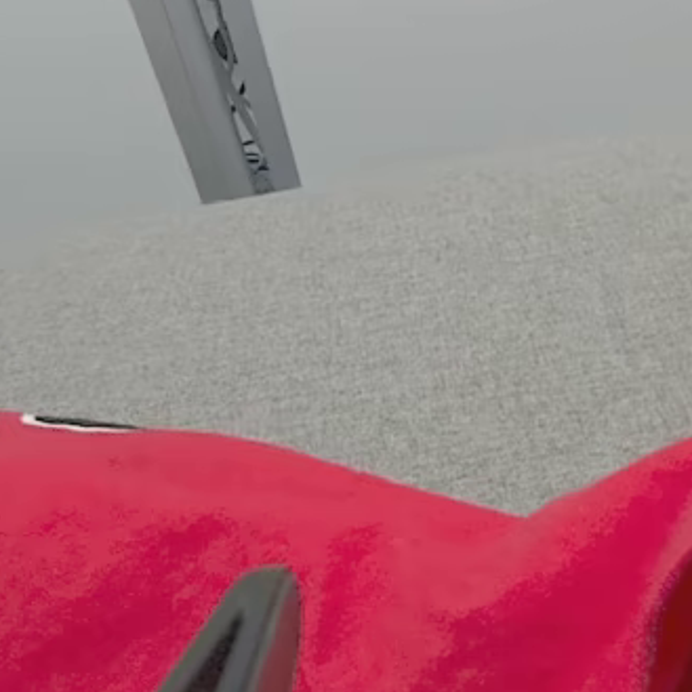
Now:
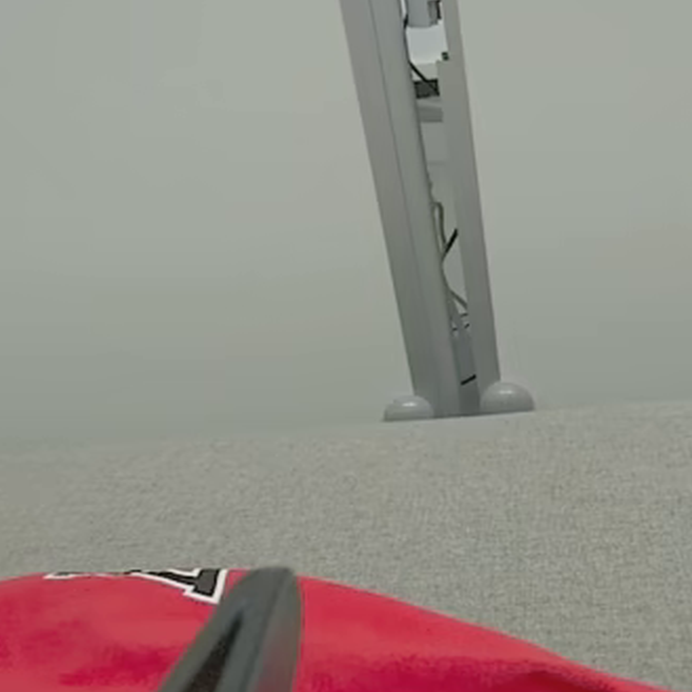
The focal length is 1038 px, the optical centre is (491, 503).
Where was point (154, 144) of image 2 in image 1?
out of view
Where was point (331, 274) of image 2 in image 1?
[87, 77]
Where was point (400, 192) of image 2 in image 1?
out of view
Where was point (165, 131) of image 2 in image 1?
out of view
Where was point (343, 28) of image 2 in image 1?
out of view
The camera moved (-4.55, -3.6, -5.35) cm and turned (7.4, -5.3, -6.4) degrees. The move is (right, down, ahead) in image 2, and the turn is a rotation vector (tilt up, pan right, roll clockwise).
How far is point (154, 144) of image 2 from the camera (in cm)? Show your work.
In image 1: out of view, so can't triangulate
Depth by eye ≈ 68.1 cm
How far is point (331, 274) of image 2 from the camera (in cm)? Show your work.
In image 1: (87, 77)
Lens distortion: small
Corrected for the turn = (87, 77) rotated by (-7.4, 5.3, 6.4) degrees = (248, 202)
Parallax in x = 248 - 331 = -83 px
Pixels from centre = 248 - 491 = -243 px
Depth = (focal length * move right - pixels from centre * move ahead) / parallax = (1038 * (-4.55) - (-243) * (-5.35)) / (-83) = (-4722.9 - 1300.05) / (-83) = -6022.95 / (-83) = 72.6 cm
